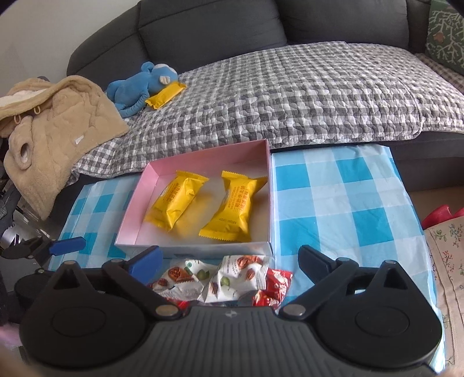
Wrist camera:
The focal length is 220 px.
1. Find the distance between the yellow packet seen at (182, 189) and the box seen at (248, 159).
(A) 13.6 centimeters
(B) 21.0 centimeters
(C) 8.8 centimeters
(A) 13.6 centimeters
2. How much length does the yellow packet seen at (182, 189) have?
(A) 19.1 centimeters
(B) 11.2 centimeters
(B) 11.2 centimeters
3. Who is nearer to the camera, the blue-and-white checked cloth seen at (342, 200) or the grey checked quilt seen at (327, 92)?
(A) the blue-and-white checked cloth
(B) the grey checked quilt
(A) the blue-and-white checked cloth
4. Checking: how far is the box seen at (248, 159) from my camera right now?
(A) 40.0 centimeters
(B) 23.0 centimeters
(C) 13.2 centimeters
(D) 69.7 centimeters
(A) 40.0 centimeters
